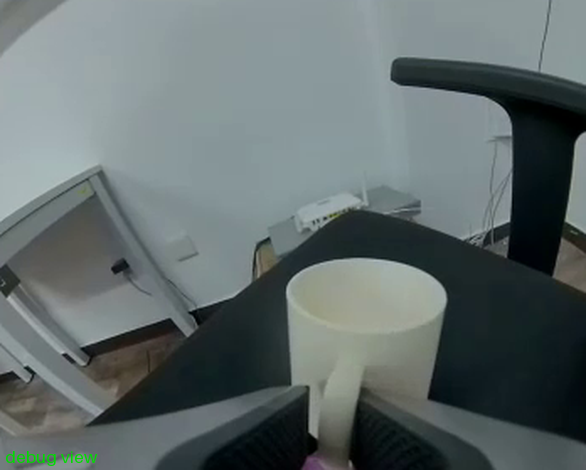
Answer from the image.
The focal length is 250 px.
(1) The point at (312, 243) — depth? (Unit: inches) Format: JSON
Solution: {"value_in": 12.7}
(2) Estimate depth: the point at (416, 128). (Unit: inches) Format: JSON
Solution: {"value_in": 28.6}
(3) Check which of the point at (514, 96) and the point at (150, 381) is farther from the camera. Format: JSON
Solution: {"value": "point at (150, 381)"}
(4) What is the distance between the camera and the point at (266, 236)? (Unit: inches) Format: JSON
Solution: {"value_in": 35.5}
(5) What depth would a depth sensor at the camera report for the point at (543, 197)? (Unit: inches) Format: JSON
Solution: {"value_in": 6.5}
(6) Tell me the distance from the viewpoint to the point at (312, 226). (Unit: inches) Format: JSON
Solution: {"value_in": 26.7}
